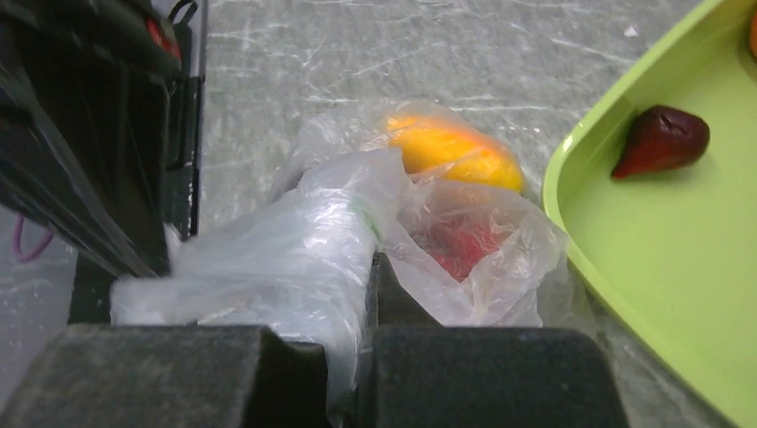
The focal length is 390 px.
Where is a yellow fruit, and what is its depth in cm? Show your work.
Position in the image: (443, 144)
Opposite edges: (390, 140), (516, 161)
Apparent span = √((516 − 390)² + (161 − 140)²) = 128 px
Actual span ≈ 9.3 cm
Distance = focal length × actual span ÷ apparent span = 390 × 9.3 ÷ 128 = 28.3 cm
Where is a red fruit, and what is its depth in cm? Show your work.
Position in the image: (669, 134)
Opposite edges: (652, 107), (663, 170)
Apparent span = √((663 − 652)² + (170 − 107)²) = 64 px
Actual span ≈ 4.7 cm
Distance = focal length × actual span ÷ apparent span = 390 × 4.7 ÷ 64 = 28.6 cm
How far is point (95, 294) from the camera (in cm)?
35.4
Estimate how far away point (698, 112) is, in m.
0.316
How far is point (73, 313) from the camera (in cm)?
35.2
